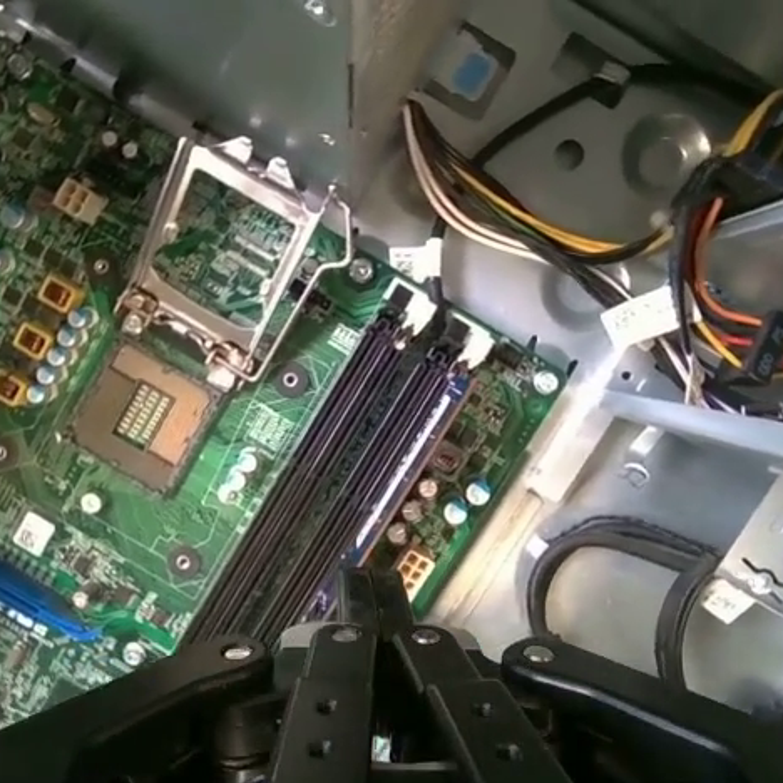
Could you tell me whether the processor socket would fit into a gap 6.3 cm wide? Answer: Yes
